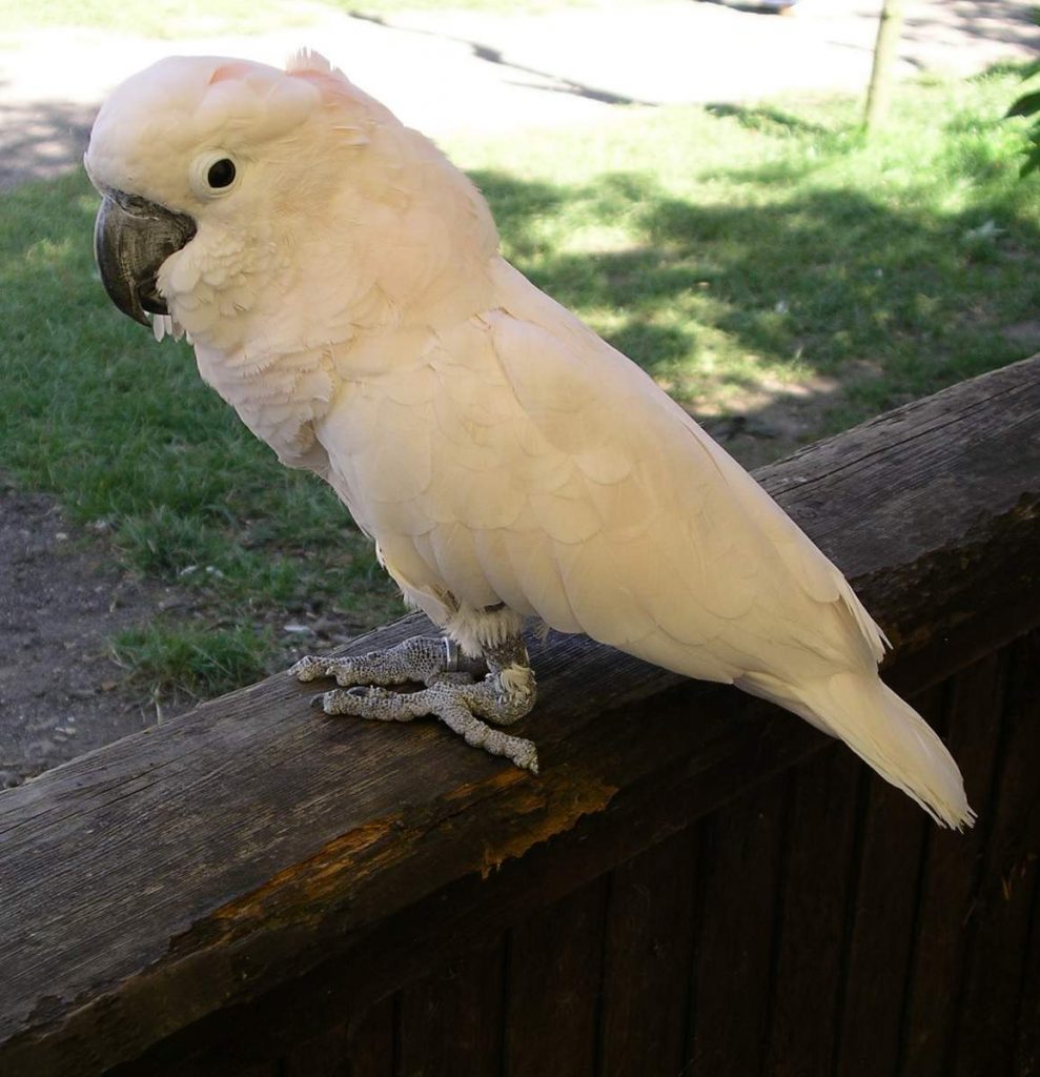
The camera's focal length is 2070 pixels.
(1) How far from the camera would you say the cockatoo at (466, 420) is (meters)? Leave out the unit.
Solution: 0.83
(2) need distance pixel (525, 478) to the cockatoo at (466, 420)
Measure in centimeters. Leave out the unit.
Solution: 3
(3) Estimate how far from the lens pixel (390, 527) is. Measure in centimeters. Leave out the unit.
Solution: 86
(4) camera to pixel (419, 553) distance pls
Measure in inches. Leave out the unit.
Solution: 34
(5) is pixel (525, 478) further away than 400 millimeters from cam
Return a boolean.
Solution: true
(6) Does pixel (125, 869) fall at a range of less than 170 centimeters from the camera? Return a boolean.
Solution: true
